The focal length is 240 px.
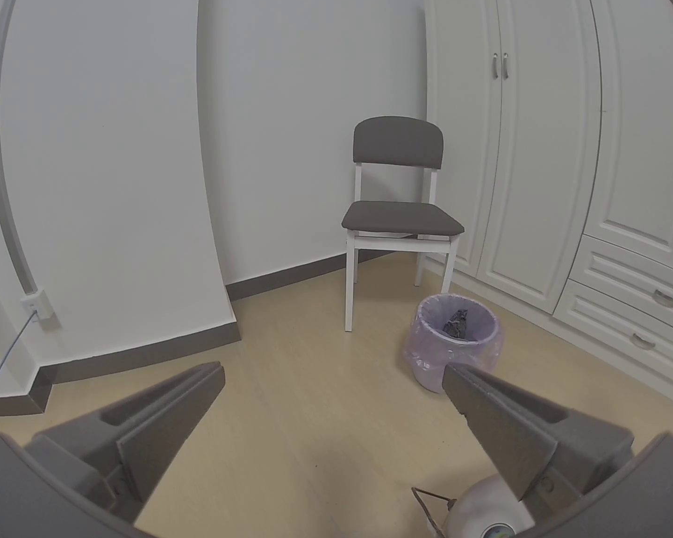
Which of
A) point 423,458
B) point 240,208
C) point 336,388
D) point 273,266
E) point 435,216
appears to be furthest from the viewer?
point 273,266

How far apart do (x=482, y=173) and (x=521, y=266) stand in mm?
436

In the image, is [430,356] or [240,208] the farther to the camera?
[240,208]

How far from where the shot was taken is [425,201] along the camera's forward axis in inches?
48.44

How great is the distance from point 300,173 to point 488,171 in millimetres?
833

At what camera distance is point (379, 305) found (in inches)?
42.26

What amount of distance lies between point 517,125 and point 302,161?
922 millimetres

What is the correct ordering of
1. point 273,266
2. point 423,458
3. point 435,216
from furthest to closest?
point 273,266 > point 435,216 > point 423,458

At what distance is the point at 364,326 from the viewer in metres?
0.95

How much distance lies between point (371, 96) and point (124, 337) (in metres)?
1.49

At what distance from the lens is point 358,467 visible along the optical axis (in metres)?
0.49

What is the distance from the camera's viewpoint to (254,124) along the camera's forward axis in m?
0.83

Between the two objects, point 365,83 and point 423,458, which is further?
point 365,83

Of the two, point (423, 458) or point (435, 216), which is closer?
point (423, 458)

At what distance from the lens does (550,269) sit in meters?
0.77

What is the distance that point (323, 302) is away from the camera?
1093 millimetres

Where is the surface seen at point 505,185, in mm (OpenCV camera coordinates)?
(704, -333, 843)

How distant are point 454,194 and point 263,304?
1042 mm

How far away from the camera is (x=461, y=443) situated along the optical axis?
511mm

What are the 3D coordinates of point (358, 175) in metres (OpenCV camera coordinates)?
(0.095, -0.402, 0.997)

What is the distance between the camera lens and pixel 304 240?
1.18 metres

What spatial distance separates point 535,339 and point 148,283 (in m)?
1.42

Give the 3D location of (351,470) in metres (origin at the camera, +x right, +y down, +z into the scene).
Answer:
(0.037, 0.476, 0.478)
